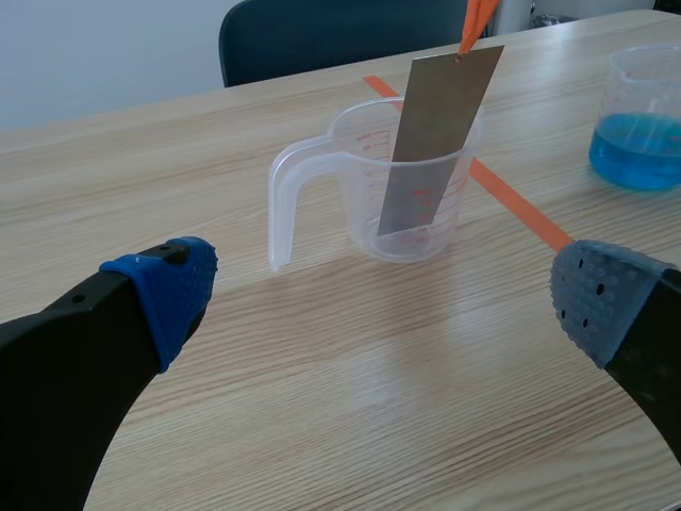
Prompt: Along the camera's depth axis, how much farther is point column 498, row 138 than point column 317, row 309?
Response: 6.0 inches.

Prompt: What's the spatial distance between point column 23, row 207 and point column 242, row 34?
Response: ~16.9 inches

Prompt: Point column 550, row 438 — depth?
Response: Maybe 7.8 inches.

